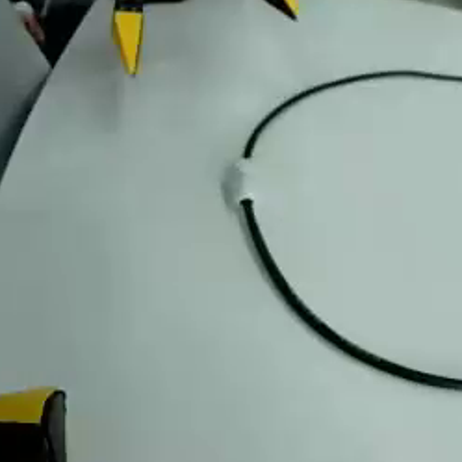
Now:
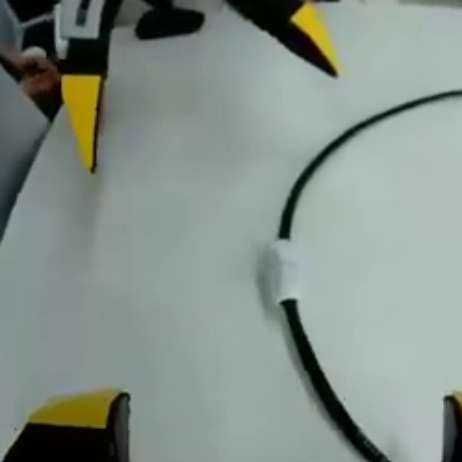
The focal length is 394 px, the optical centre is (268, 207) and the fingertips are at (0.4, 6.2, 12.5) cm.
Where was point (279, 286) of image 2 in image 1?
[239, 191]
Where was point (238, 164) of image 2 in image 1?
[213, 103]
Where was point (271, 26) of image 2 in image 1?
out of view
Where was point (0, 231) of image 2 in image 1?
[4, 164]
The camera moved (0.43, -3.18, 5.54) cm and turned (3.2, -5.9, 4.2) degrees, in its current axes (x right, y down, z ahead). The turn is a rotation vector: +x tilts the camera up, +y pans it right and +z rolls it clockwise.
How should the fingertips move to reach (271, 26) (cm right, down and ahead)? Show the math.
In image 1: out of view, so can't triangulate
Depth by eye: about 23.2 cm
Right of the camera: about 0.2 cm
Down from the camera: about -11.5 cm
From the fingertips = (right, down, depth) - fingertips = (0.2, -11.5, 23.2) - (0.4, 6.2, 12.5) = (-0.2, -17.7, 10.7) cm
Between the fingers? no
